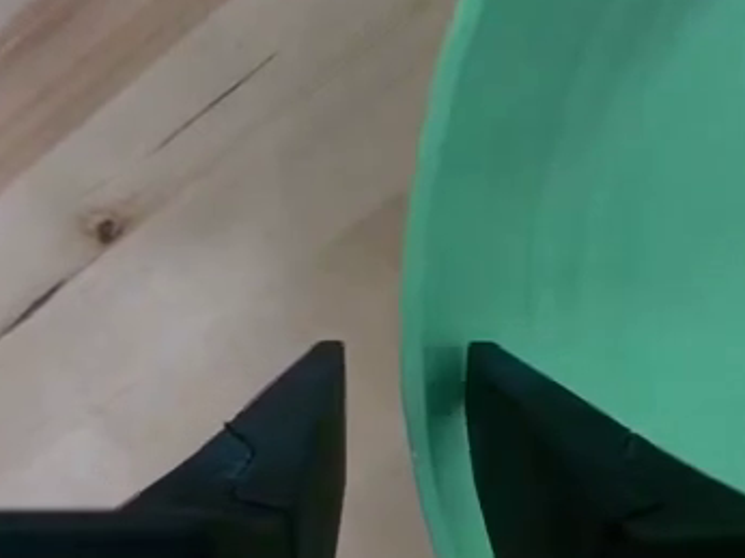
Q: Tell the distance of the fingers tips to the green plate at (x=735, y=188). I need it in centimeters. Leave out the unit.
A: 6.3
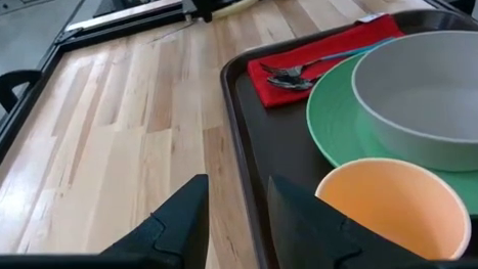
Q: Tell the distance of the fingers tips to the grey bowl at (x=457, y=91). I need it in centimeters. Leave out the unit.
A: 36.8
